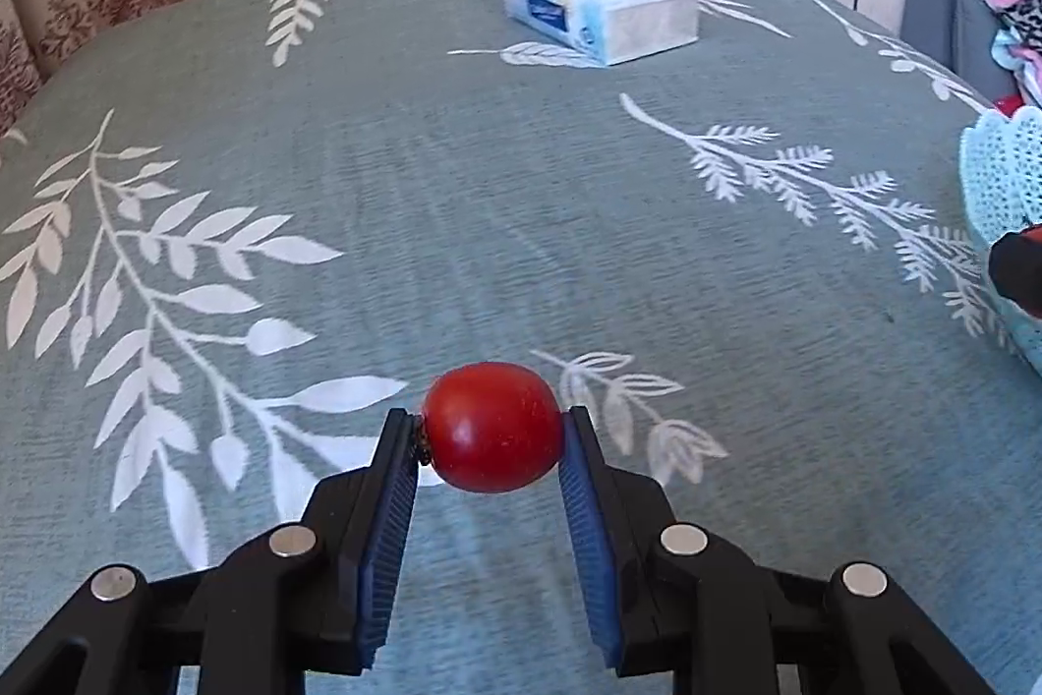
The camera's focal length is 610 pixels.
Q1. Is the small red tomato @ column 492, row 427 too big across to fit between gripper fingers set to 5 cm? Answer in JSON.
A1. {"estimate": false}

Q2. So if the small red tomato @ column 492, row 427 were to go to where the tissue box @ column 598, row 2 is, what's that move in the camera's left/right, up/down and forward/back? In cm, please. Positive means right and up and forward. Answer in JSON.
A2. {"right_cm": 7.0, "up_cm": 20.0, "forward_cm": 24.6}

